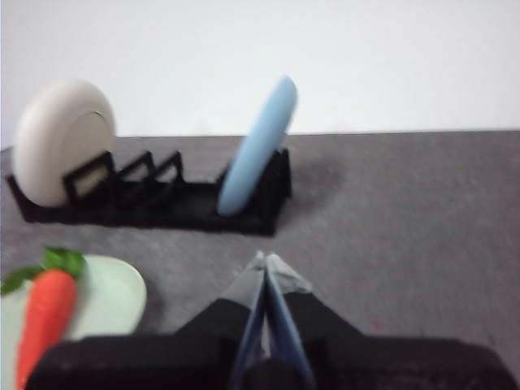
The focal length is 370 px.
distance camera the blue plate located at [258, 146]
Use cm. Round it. ~39 cm
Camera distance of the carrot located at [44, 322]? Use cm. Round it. ~33 cm
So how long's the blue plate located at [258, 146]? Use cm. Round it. ~18 cm
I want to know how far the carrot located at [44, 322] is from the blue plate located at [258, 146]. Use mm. ~260 mm
